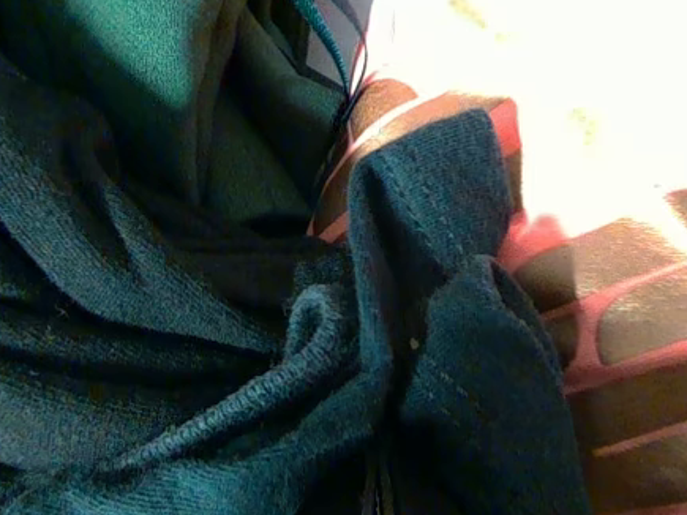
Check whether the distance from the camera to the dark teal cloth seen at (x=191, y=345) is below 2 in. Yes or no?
No
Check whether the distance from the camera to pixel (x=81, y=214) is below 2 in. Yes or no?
No
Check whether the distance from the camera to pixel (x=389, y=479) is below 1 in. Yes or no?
No
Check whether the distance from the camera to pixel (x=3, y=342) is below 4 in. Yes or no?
Yes
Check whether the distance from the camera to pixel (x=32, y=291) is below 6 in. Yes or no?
Yes
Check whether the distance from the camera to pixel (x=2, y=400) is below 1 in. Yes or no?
No
